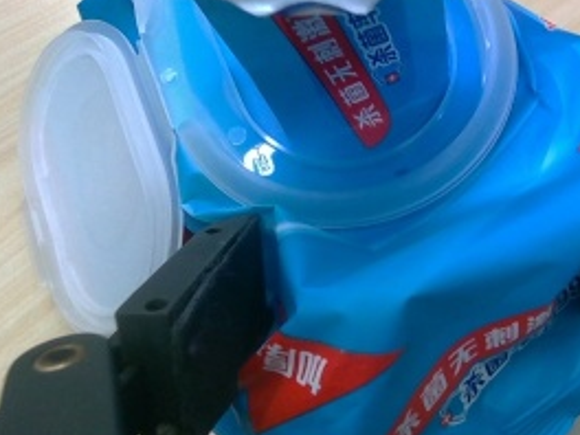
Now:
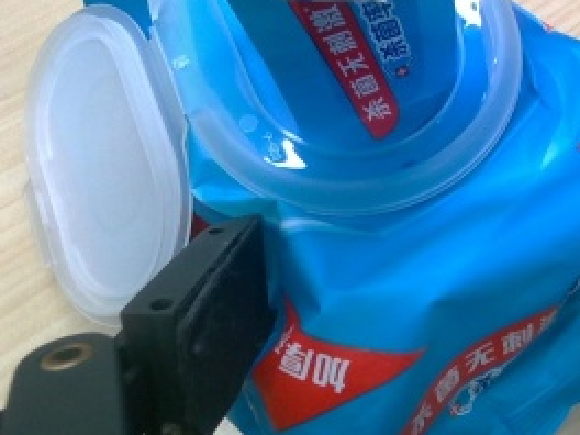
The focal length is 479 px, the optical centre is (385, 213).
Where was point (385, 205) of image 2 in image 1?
moved
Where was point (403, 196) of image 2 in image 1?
moved
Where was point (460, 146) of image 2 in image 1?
moved
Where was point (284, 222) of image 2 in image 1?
moved
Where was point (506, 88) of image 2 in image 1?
moved
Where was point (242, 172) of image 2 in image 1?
moved
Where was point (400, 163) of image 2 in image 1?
moved
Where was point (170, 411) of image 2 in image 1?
on the gripper
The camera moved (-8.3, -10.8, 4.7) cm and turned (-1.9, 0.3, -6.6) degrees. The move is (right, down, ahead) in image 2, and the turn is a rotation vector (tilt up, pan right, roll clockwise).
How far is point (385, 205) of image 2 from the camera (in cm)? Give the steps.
Match in image 1: it moved, so can't triangulate
Depth by eye: about 8.4 cm
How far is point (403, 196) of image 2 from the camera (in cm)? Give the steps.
Match in image 1: it moved, so can't triangulate
Depth by eye: about 8.4 cm
